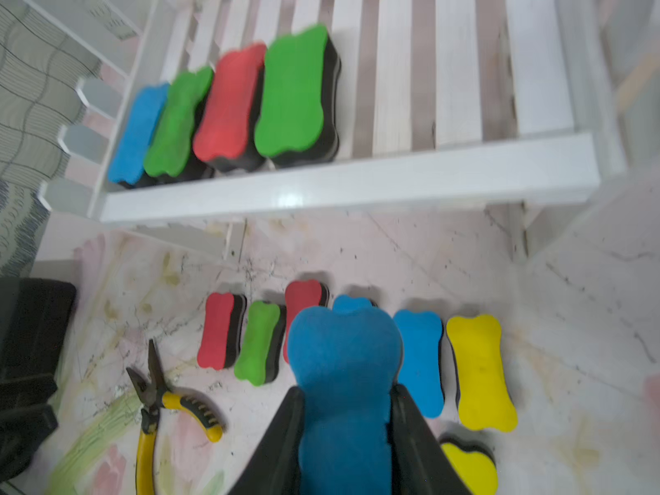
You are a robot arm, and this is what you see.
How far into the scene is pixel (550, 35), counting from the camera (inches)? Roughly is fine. ~5 in
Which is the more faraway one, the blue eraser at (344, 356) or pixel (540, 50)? Pixel (540, 50)
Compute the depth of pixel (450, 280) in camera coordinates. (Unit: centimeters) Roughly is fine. ~23 cm
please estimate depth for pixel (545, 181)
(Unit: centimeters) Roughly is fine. ~10 cm
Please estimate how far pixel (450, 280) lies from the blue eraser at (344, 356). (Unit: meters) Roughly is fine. ~0.17 m
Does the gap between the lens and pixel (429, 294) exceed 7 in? Yes
